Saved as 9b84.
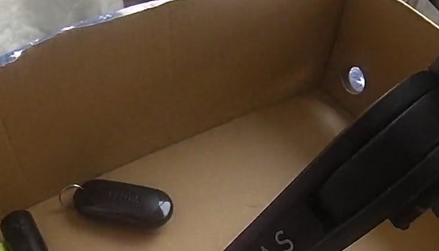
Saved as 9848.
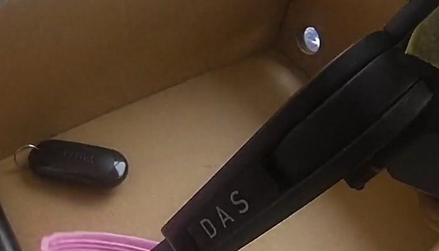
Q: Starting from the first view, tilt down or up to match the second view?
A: Down
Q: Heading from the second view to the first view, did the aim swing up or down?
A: Up
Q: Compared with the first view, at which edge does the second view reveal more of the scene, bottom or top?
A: Bottom
